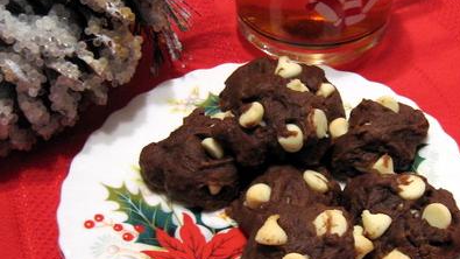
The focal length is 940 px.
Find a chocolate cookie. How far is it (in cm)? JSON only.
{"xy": [292, 243], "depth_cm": 35.6}
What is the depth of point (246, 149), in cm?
38.9
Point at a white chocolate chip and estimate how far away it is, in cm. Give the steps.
Location: (361, 243)
Edges: (358, 225), (363, 257)
Span in the image = sqrt((363 - 358)**2 + (257 - 225)**2) = 32 px
Physical span ~ 1.2 cm
Depth = focal length * physical span / span in the image = 940 * 1.2 / 32 = 35.2 cm
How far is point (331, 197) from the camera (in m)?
0.394
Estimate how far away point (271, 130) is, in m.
0.388
